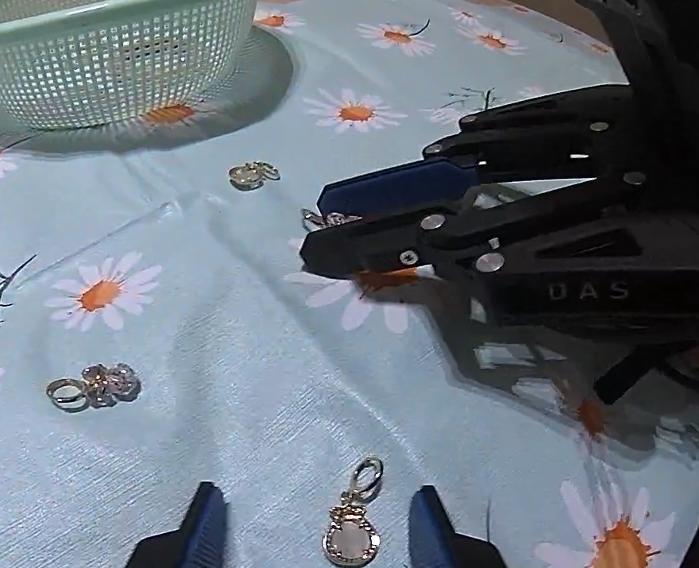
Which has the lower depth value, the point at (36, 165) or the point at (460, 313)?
It's the point at (460, 313).
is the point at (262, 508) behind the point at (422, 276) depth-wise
No.
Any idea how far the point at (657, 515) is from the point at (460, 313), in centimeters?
It comes to 10.5cm.
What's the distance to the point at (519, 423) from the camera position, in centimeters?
Maybe 14.3cm.
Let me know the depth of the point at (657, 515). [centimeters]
It's about 13.6cm away.
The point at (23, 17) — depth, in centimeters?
Its depth is about 25.2cm.
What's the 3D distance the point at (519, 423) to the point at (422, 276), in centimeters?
Somewhere around 6.1cm.
